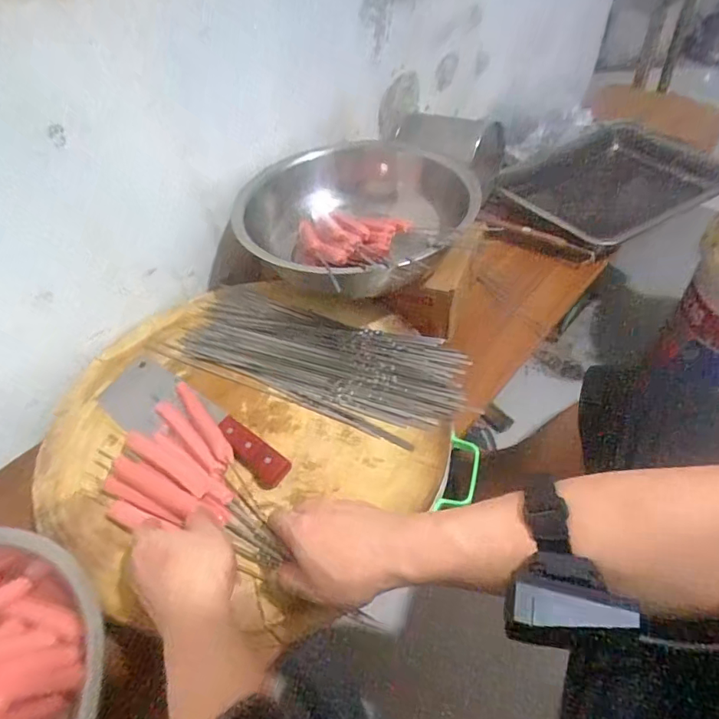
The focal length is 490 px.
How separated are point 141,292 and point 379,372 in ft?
1.117

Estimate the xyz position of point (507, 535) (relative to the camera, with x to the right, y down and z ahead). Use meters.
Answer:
(0.097, 0.116, 0.321)

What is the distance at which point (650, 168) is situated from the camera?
112.0 cm

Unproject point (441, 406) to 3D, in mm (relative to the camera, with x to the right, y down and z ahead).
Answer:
(91, 52, 539)

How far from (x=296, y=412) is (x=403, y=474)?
5.69 inches

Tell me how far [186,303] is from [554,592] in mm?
573

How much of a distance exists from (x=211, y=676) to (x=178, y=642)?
0.030 metres

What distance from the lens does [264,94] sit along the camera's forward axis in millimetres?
782

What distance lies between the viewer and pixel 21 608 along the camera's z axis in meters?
0.471

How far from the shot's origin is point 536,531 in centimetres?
31.3

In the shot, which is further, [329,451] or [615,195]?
[615,195]

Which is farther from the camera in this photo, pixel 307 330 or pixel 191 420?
pixel 307 330

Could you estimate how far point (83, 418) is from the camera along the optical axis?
0.571 metres

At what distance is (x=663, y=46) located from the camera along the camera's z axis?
6.600ft

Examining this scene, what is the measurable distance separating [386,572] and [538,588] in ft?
0.343

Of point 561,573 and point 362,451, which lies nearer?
point 561,573

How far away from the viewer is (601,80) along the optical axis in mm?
2106

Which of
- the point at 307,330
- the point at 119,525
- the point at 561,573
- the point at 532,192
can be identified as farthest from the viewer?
the point at 532,192

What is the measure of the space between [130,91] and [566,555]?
604 millimetres

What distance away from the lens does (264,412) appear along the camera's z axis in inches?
22.09

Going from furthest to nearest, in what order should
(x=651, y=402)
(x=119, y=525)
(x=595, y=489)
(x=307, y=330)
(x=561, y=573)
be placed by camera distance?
1. (x=651, y=402)
2. (x=307, y=330)
3. (x=119, y=525)
4. (x=595, y=489)
5. (x=561, y=573)

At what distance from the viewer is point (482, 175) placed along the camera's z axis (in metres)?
0.957

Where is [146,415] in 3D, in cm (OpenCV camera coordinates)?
(-24.6, 6.5, 56.1)
